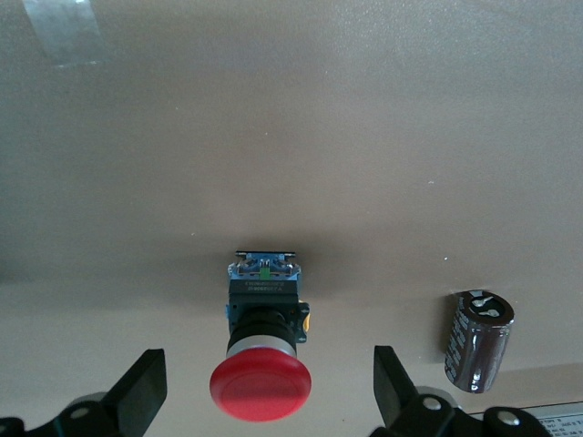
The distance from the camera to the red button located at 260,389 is 13.2 centimetres.
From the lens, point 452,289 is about 21.4 centimetres away.
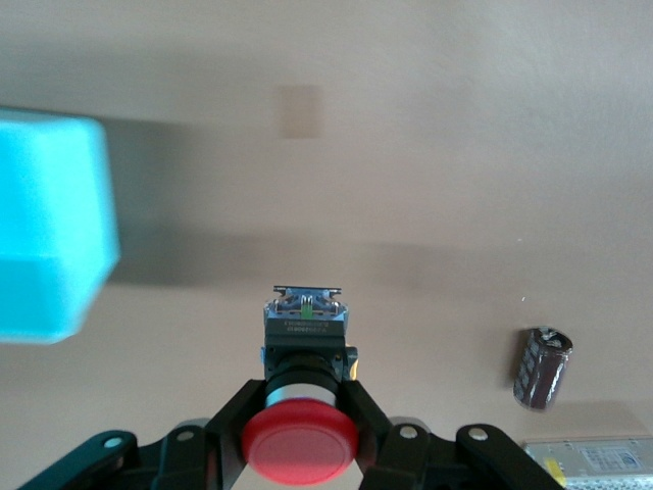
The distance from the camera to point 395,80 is 22.6 centimetres.
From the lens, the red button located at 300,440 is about 12.4 centimetres away.
